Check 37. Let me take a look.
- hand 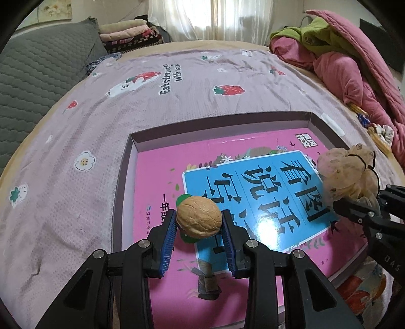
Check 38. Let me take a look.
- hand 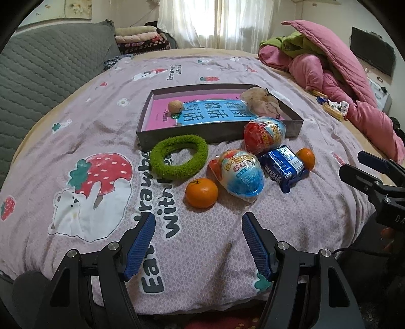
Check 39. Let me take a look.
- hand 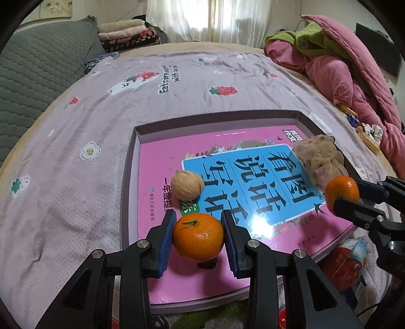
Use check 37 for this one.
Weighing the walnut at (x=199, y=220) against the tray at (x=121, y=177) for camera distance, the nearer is the walnut.
